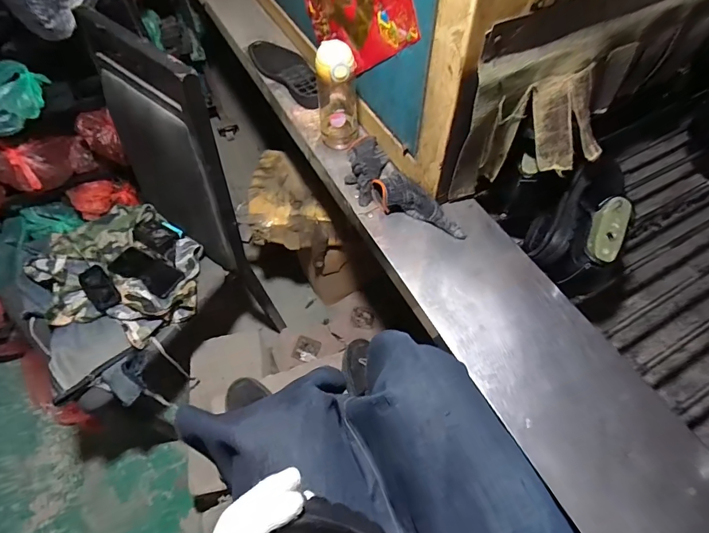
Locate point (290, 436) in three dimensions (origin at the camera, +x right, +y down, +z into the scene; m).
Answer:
(-0.065, 0.172, 0.402)

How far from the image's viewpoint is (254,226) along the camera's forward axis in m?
1.11

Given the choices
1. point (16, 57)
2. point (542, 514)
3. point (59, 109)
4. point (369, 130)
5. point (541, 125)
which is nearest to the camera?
point (542, 514)

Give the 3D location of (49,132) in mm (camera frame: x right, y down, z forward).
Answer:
(-871, -382, 1129)

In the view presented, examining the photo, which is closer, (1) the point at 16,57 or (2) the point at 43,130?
(2) the point at 43,130

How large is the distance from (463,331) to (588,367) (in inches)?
7.08

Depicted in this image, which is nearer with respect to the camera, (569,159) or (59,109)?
(569,159)

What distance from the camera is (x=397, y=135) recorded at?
2.377 ft

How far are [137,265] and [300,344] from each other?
86.0cm

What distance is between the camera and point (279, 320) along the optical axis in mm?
1300

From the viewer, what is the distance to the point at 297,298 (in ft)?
4.86

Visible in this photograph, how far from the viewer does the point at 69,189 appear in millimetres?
1340

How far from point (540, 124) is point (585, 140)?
3.21 inches

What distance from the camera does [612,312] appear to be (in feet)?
2.76

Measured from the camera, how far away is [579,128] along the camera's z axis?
58.6 cm

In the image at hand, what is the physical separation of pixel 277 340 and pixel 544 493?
98.7 centimetres

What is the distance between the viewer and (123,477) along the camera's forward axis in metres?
1.14

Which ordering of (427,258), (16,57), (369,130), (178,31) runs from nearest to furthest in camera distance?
(427,258)
(369,130)
(16,57)
(178,31)

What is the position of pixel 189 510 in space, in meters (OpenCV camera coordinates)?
(-0.448, 0.661, 1.075)

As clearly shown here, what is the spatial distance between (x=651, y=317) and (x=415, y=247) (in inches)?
20.82

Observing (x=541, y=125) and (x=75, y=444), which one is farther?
(x=75, y=444)

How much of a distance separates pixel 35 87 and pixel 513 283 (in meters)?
1.32

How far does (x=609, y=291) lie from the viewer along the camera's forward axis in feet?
2.72
